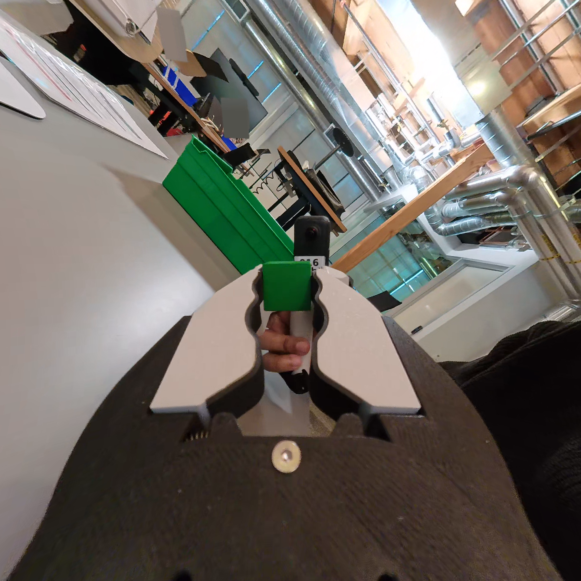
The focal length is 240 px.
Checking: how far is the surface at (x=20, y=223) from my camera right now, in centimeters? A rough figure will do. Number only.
17
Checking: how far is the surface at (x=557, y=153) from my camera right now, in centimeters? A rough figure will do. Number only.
254
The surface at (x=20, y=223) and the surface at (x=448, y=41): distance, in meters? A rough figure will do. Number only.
3.10
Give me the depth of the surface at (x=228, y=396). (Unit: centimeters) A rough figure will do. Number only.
7
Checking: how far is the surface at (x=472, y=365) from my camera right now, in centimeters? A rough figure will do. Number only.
37
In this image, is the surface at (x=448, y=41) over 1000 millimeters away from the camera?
Yes
